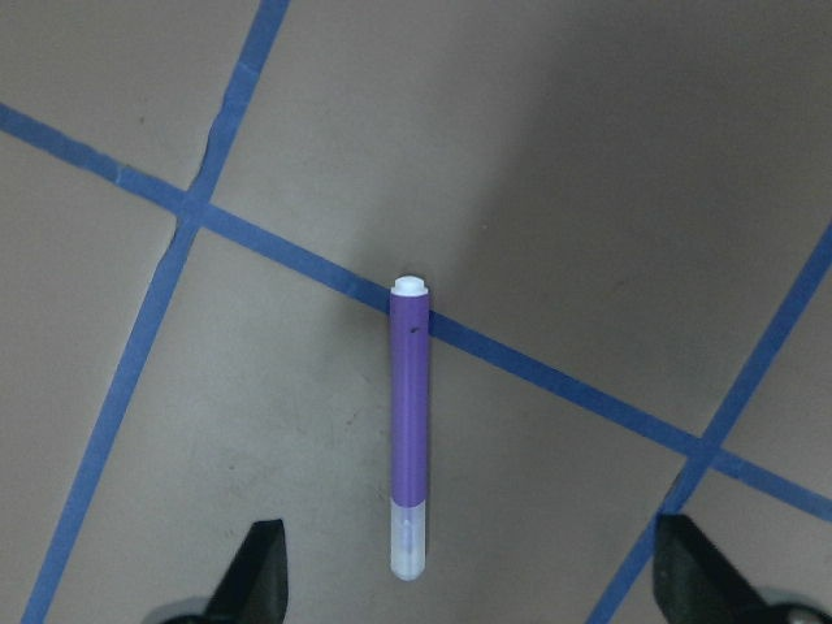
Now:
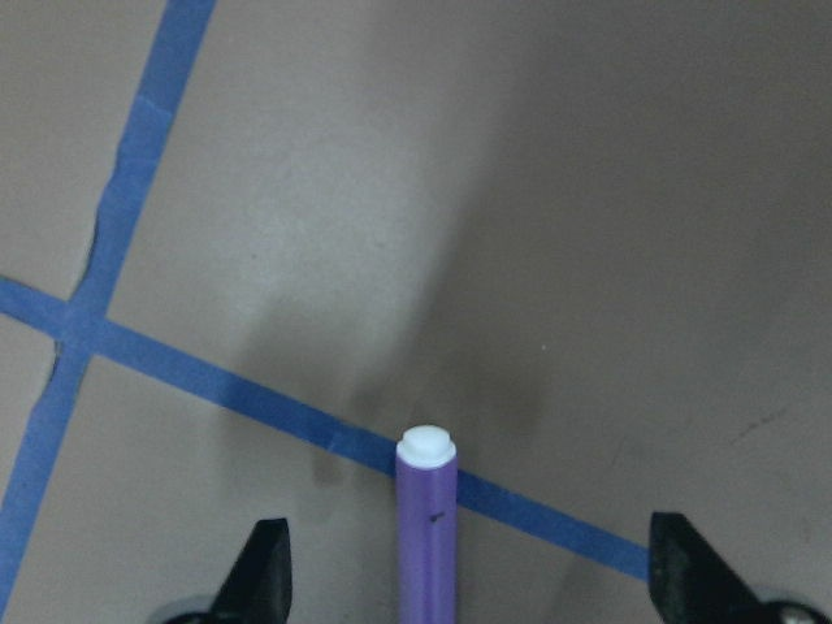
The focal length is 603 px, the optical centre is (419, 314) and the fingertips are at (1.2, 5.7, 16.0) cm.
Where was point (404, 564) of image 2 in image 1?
[395, 368]
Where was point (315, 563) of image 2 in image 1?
[336, 377]
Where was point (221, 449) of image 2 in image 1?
[278, 292]
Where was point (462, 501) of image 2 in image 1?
[433, 331]
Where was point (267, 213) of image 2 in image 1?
[313, 136]
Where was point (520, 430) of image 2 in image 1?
[471, 283]
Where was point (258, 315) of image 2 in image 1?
[306, 201]
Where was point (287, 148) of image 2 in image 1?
[328, 96]
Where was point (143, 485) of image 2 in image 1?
[225, 317]
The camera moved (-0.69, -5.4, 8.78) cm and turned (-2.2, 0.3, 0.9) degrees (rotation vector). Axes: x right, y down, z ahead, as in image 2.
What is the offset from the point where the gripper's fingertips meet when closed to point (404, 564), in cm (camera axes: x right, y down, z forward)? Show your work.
Match in image 1: (395, 368)
Lens distortion: small
With the camera's turn undone = (395, 368) rotated by (2.2, -0.3, -0.9) degrees = (393, 345)
Parallax in y = 345 - 564 = -219 px
Pixels from centre = 345 - 314 = 31 px
Depth = (focal length · move down - pixels from centre · move ahead) / parallax = (603 · (-5.4) - 31 · 8.78) / (-219) = (-3256.2 - 272.18) / (-219) = -3528.38 / (-219) = 16.1 cm
Right of the camera = (x - centre x) · depth / focal length = (404 - 419) · 16.1 / 603 = -0.4 cm
Down from the camera = (y - centre y) · depth / focal length = (564 - 314) · 16.1 / 603 = 6.7 cm
Offset = (right, down, depth) - fingertips = (-0.4, 6.7, 16.1) - (1.2, 5.7, 16.0) = (-1.6, 1.0, 0.1) cm
Between the fingers? yes
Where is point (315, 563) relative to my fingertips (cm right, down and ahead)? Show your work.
Match in image 1: (336, 377)
Lens distortion: small
With the camera's turn undone = (336, 377) rotated by (2.2, -0.3, -0.9) degrees = (334, 355)
Parallax in y = 355 - 563 = -208 px
Pixels from centre = 355 - 314 = 41 px
Depth = (focal length · move down - pixels from centre · move ahead) / parallax = (603 · (-5.4) - 41 · 8.78) / (-208) = (-3256.2 - 359.98) / (-208) = -3616.18 / (-208) = 17.4 cm
Right of the camera = (x - centre x) · depth / focal length = (315 - 419) · 17.4 / 603 = -3.0 cm
Down from the camera = (y - centre y) · depth / focal length = (563 - 314) · 17.4 / 603 = 7.2 cm
Offset = (right, down, depth) - fingertips = (-3.0, 7.2, 17.4) - (1.2, 5.7, 16.0) = (-4.2, 1.5, 1.4) cm
Between the fingers? maybe
